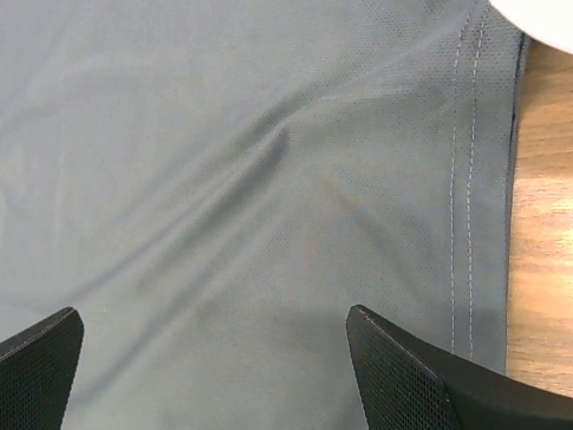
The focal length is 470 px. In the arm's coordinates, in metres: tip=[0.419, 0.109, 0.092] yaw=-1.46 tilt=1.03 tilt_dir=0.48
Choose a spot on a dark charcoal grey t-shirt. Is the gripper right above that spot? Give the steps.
Dark charcoal grey t-shirt: pixel (204, 158)
Where the gripper would land: (301, 304)
Offset right in the image ≈ -0.051 m
Offset up in the image ≈ 0.074 m
Image right, in the arm's axes = (cos(yaw), sin(yaw)) = (cos(-1.46), sin(-1.46)) = (0.111, -0.994)
Image up, in the arm's axes = (-sin(yaw), cos(yaw)) = (0.994, 0.111)
Move = offset right × image right + offset up × image up = -0.051 × (0.111, -0.994) + 0.074 × (0.994, 0.111) = (0.068, 0.059) m
New position = tip + move = (0.419, 0.109) + (0.068, 0.059) = (0.487, 0.168) m
Distance to move = √(0.068² + 0.059²) = 0.090 m
Lined up (within 0.02 m)? 0.090 ≥ 0.02, so no
